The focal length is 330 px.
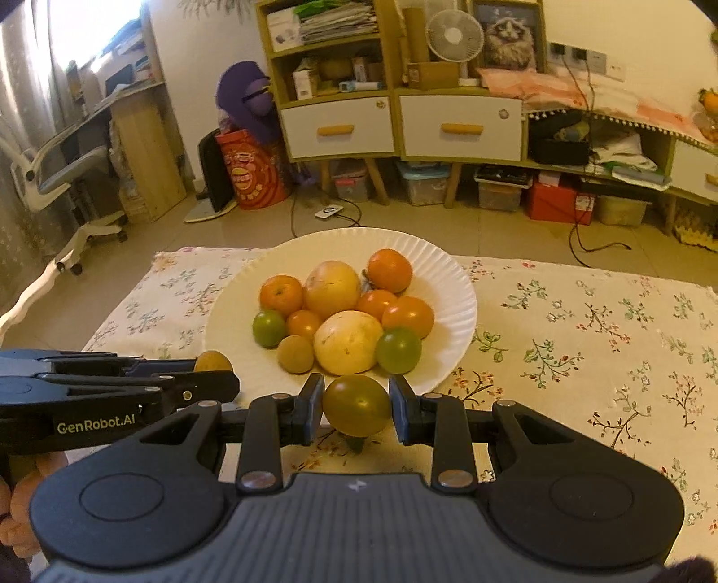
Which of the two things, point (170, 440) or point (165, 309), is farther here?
point (165, 309)

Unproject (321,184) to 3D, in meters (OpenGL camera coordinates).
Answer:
(-0.124, 0.435, -1.150)

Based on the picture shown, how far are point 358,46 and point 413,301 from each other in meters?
1.12

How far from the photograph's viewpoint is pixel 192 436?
0.07 meters

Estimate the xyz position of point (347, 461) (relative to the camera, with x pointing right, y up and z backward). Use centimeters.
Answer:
(-0.5, -9.9, -19.5)

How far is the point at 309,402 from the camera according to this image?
106 millimetres

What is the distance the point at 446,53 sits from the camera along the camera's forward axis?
2.566ft

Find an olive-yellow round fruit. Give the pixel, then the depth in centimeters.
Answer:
[357, 406], 12.5 centimeters

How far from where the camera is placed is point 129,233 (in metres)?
1.44

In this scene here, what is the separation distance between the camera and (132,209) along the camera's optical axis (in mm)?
1454

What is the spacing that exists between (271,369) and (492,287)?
20.2 centimetres

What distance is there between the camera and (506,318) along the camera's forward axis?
0.26m

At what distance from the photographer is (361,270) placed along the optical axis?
0.929 ft

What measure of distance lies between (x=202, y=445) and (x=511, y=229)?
3.388ft

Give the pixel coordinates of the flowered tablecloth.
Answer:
(597,340)

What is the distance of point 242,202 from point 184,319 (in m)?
1.11

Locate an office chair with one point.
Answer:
[59,179]

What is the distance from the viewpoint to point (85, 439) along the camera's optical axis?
0.08m

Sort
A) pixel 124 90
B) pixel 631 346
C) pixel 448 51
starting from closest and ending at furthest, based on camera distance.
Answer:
pixel 631 346 → pixel 448 51 → pixel 124 90

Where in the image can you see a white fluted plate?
[453,286]

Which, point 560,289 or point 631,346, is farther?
point 560,289
